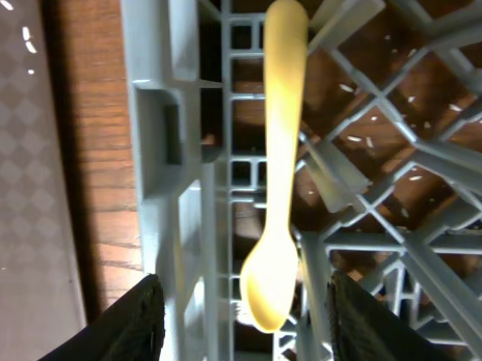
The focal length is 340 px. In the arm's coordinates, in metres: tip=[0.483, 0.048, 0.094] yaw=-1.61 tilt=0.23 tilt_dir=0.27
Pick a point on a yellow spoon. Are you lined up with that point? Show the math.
Yellow spoon: pixel (268, 275)
Spot straight below the gripper: (252, 206)
Gap right in the image ≈ 0.010 m
Gap up in the image ≈ -0.028 m
Image right, in the arm's axes = (cos(yaw), sin(yaw)) = (cos(-1.61), sin(-1.61)) = (-0.039, -0.999)
Image up, in the arm's axes = (-sin(yaw), cos(yaw)) = (0.999, -0.039)
Move = gap right * image right + gap up * image up = 0.010 * (-0.039, -0.999) + (-0.028) * (0.999, -0.039) = (-0.028, -0.009) m
New position = tip + move = (0.483, 0.048) + (-0.028, -0.009) = (0.455, 0.039) m
Distance to move = sqrt((-0.028)^2 + (-0.009)^2) = 0.029 m
Lined up (within 0.02 m)? 0.029 >= 0.02, so no
